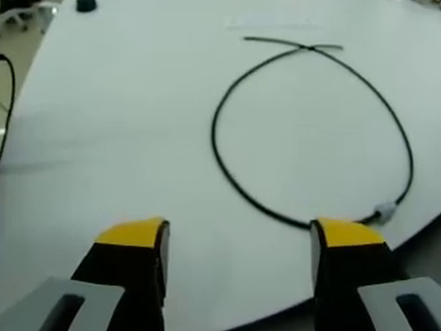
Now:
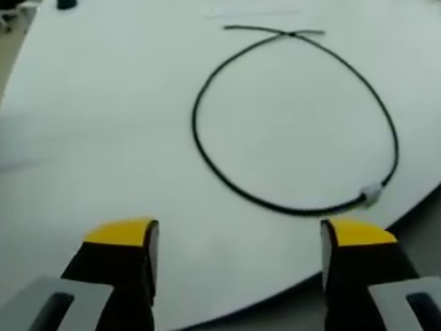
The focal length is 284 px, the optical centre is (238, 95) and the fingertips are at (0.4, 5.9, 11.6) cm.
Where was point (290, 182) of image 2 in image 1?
[307, 196]
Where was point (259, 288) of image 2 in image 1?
[269, 302]
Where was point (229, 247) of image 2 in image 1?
[242, 258]
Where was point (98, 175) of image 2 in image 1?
[113, 179]
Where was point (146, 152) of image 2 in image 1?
[163, 160]
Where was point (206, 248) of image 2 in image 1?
[218, 259]
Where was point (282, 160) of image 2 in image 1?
[299, 175]
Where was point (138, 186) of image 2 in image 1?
[153, 192]
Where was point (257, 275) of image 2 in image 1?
[267, 288]
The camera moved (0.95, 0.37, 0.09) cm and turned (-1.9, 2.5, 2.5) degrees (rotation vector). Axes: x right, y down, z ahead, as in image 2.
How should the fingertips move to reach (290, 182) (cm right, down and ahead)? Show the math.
Same point in image 1: (307, 196)
Lens distortion: small
Without the rotation = (307, 196) rotated by (1.9, -2.5, -2.5) degrees = (297, 182)
Disparity in x = 297 − 290 = 7 px, too small to triangulate
Depth by eye ≈ 32.7 cm
Right of the camera ≈ 6.3 cm
Down from the camera ≈ 10.5 cm
From the fingertips = (right, down, depth) − fingertips = (6.3, 10.5, 32.7) − (0.4, 5.9, 11.6) = (5.9, 4.6, 21.1) cm
Between the fingers? no
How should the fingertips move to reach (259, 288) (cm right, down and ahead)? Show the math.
Same point in image 1: (269, 302)
Lens distortion: too large to triangulate
Depth by eye ≈ 22.4 cm
Right of the camera ≈ 2.0 cm
Down from the camera ≈ 18.5 cm
From the fingertips = (right, down, depth) − fingertips = (2.0, 18.5, 22.4) − (0.4, 5.9, 11.6) = (1.6, 12.6, 10.8) cm
Between the fingers? no
